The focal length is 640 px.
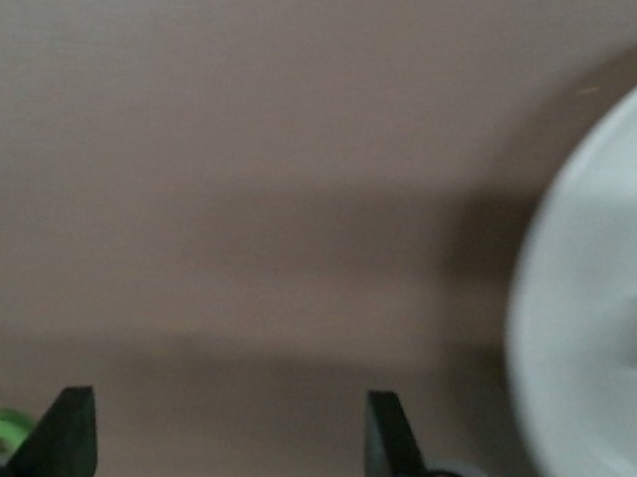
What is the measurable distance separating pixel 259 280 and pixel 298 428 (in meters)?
0.058

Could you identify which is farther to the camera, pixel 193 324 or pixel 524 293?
pixel 193 324

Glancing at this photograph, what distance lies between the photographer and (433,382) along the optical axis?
237 mm

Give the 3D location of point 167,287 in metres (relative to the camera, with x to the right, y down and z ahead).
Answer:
(-0.054, 0.017, 0.225)

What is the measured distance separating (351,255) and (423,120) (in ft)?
0.172

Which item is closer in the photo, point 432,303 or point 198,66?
point 198,66

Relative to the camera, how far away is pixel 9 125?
0.688ft

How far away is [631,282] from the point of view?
22.8 cm

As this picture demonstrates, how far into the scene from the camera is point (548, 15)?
210mm

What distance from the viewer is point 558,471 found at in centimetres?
22.2

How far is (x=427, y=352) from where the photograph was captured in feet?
0.769

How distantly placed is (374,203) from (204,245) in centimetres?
6.1

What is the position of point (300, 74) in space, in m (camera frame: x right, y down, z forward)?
(-0.006, -0.055, 0.211)

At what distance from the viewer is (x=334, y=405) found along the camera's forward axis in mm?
238

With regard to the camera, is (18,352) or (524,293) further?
(18,352)

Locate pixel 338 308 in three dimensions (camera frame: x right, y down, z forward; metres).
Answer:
(0.007, 0.024, 0.229)

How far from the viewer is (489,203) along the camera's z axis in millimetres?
223

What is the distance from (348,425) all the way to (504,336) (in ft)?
0.212

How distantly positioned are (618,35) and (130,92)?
0.164 meters

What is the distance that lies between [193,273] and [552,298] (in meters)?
0.123

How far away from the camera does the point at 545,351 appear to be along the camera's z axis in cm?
22.5
